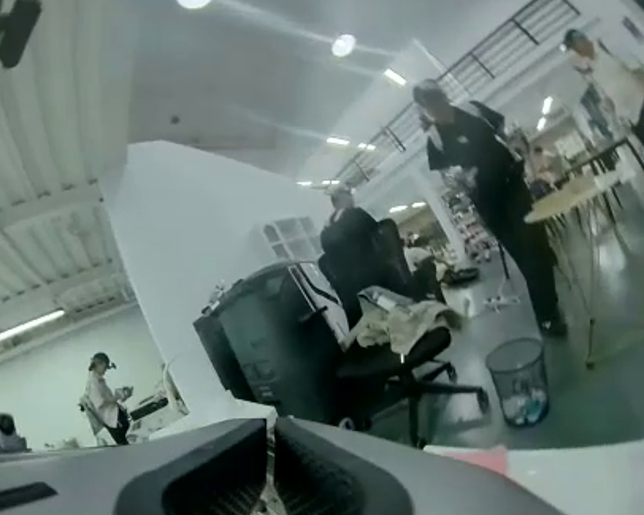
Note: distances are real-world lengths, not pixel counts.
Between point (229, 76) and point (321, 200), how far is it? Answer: Approx. 3.45 m
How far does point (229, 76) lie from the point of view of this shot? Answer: Approx. 4.39 m
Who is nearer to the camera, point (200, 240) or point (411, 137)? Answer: Point (200, 240)
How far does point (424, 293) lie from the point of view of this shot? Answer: Approx. 1.28 m
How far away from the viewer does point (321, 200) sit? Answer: Approx. 4.18 m
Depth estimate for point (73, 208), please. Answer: Approx. 1.46 m
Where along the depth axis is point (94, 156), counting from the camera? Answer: Approx. 1.33 m
